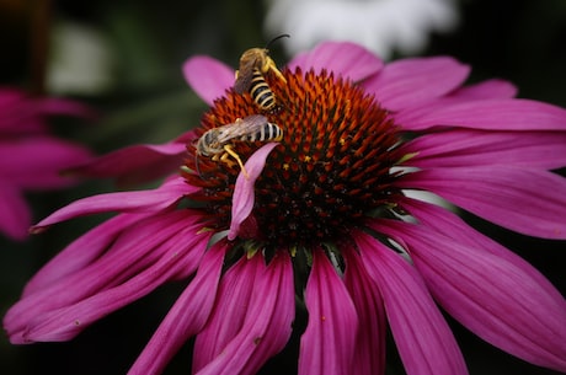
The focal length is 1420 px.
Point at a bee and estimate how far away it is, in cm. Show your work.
Location: (234, 134)
Edges: (196, 153), (277, 126)
Size in pixels = √((277 - 196)² + (153 - 126)²) = 85 px
True size ≈ 1.2 cm
Distance = focal length × true size / size in pixels = 1420 × 1.2 / 85 = 20.0 cm
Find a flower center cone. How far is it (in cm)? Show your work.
Location: (305, 160)
Edges: (190, 182), (399, 140)
Size in pixels = √((399 - 190)² + (182 - 140)²) = 213 px
True size ≈ 3.2 cm
Distance = focal length × true size / size in pixels = 1420 × 3.2 / 213 = 21.3 cm
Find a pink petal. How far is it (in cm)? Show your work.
Location: (106, 287)
Edges: (10, 336), (209, 235)
Size in pixels = √((209 - 10)² + (336 - 235)²) = 223 px
True size ≈ 3.2 cm
Distance = focal length × true size / size in pixels = 1420 × 3.2 / 223 = 20.4 cm
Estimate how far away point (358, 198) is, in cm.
20.7
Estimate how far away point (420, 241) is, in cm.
19.7
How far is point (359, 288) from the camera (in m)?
0.194
